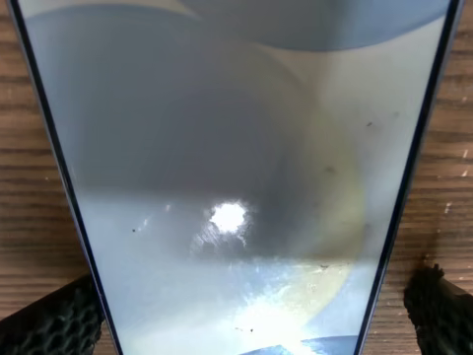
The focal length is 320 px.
To line the gripper up with the phone, it should move 0.001 m to the left and 0.056 m up.
